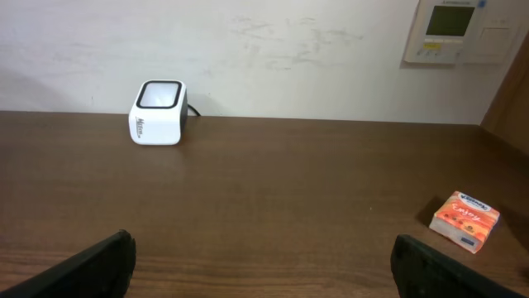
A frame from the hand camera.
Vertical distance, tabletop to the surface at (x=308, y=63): 5.1 in
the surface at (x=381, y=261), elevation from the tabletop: 0.0 in
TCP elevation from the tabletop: 6.7 in
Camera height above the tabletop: 9.7 in
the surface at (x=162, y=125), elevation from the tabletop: 1.6 in
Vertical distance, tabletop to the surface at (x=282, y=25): 7.8 in
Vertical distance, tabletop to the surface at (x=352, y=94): 2.6 in
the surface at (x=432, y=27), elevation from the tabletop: 8.3 in
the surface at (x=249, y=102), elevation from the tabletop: 1.4 in
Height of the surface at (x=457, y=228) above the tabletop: 0.9 in
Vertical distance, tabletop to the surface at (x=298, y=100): 1.8 in
